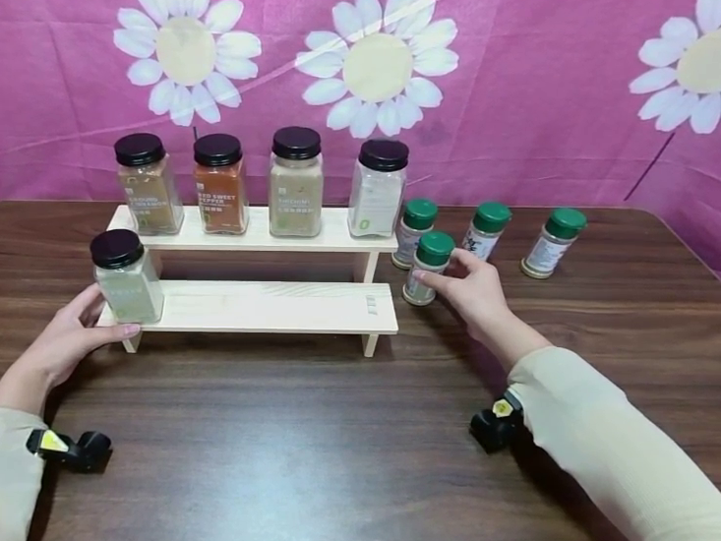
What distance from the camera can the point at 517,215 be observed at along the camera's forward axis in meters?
0.640

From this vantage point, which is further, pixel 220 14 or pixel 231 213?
pixel 220 14

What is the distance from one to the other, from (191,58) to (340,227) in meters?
0.286

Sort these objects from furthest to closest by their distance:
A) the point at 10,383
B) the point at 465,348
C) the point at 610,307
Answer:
the point at 610,307 → the point at 465,348 → the point at 10,383

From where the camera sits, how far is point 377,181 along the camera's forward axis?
0.415 m

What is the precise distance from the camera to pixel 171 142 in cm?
55.6

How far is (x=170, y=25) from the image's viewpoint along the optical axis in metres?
0.476

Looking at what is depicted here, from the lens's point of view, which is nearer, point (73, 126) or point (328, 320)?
point (328, 320)

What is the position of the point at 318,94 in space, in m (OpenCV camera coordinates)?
(-0.050, -0.236, 0.537)

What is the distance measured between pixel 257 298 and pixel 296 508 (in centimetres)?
20.8

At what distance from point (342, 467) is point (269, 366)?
0.127 metres

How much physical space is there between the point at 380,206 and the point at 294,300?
0.452 ft

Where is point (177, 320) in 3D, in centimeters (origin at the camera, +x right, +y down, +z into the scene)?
(-18.2, 5.6, 43.4)

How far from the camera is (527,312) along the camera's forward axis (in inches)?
22.52

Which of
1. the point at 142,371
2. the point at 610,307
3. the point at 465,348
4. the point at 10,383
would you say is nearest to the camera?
the point at 10,383

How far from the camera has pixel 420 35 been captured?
50.8 centimetres

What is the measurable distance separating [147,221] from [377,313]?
9.83 inches

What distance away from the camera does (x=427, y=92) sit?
555 millimetres

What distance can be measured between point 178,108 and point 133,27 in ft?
0.362

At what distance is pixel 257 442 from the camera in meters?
0.411

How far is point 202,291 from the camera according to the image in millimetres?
459

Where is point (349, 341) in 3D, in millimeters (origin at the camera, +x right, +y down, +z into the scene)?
(-13, 85, 499)
